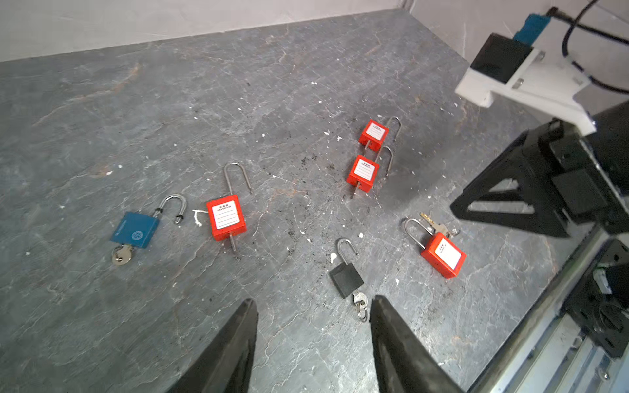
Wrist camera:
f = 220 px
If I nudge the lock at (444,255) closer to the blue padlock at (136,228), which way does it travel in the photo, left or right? Left.
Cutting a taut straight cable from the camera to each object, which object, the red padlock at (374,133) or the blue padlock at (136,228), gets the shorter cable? The blue padlock.
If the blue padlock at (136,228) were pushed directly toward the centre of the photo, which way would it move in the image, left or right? Right.
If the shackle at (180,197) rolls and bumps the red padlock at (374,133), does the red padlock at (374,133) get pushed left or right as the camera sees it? Right.
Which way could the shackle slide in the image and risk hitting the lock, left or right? Right.
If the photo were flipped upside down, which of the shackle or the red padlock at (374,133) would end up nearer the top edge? The shackle.
